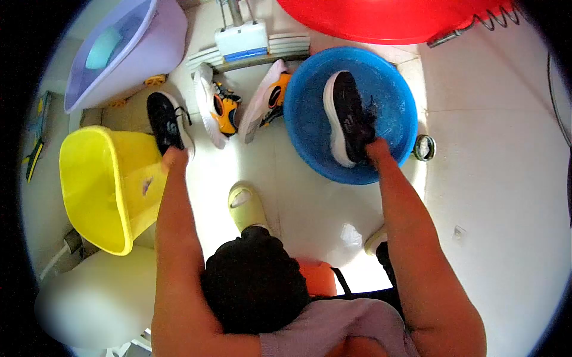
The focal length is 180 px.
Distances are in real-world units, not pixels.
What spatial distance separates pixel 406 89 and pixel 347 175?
32.8cm

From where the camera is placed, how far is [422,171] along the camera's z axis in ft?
2.038

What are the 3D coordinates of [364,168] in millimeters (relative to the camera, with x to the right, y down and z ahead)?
(181, -52, 513)

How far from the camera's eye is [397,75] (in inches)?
16.69

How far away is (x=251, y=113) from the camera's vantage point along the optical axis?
0.409m

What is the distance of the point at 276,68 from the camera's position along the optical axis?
41.5cm

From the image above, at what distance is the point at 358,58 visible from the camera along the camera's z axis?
42.7cm

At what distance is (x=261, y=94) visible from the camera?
411 mm

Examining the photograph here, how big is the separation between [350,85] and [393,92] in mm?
135

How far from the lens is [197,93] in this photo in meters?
0.382

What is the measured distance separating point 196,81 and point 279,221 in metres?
0.511

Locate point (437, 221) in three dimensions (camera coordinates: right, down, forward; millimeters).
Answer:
(522, 133, 560)

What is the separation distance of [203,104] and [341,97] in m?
0.371

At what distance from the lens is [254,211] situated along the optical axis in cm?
55.6

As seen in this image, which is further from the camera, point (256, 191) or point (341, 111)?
point (256, 191)

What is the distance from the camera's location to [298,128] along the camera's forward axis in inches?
17.60

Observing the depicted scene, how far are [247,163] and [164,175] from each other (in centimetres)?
25.9

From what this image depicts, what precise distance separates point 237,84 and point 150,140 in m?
0.312

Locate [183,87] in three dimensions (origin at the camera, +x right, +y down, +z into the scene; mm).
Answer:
(-393, -328, 451)
